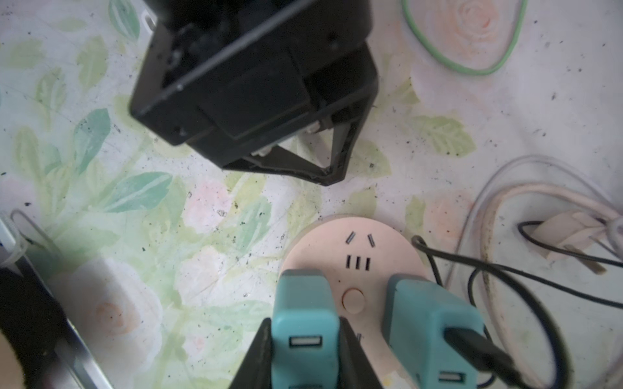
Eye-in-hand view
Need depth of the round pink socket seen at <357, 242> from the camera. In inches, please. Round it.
5 inches
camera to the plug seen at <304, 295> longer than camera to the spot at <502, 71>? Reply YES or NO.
NO
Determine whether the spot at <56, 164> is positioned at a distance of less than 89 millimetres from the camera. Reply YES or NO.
NO
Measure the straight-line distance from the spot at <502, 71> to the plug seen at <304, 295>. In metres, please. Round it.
0.22 metres
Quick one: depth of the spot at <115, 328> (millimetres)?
161 millimetres
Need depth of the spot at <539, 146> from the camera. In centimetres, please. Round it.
17 centimetres
